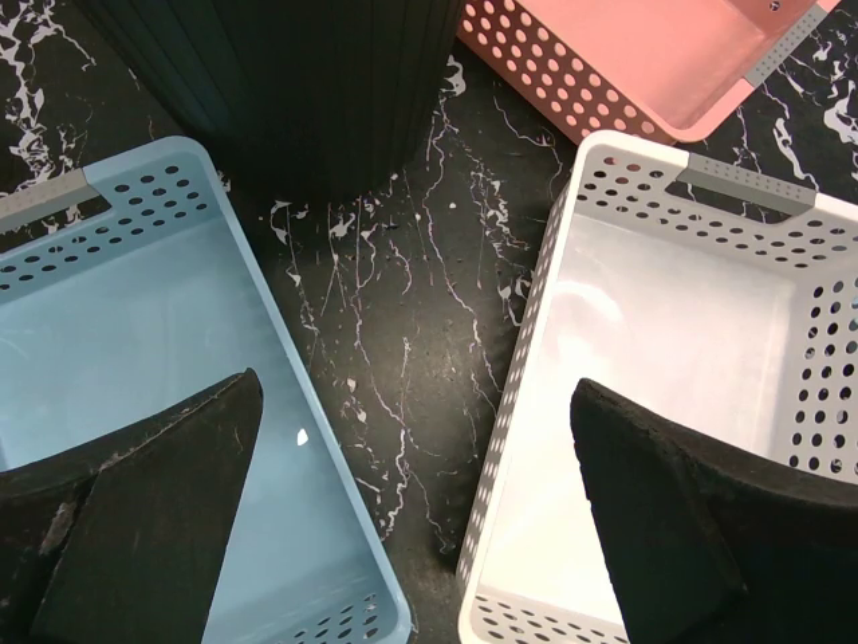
The Euclidean distance from the gripper fingertips to the white basket near (713, 315) is 31cm.
To line the gripper up with the large container near (309, 97), it needs to move 5cm left.
With respect to the fingers, the blue basket near (138, 305) is located on the left.
The arm's lateral step to align the jaws with the pink basket near (657, 70) is 19cm right.
The remaining forward travel before the fingers are even with the large container near (309, 97) is 15cm.
Ignoring sideways offset, the blue basket near (138, 305) is ahead of the fingertips along the approach axis by 15cm.
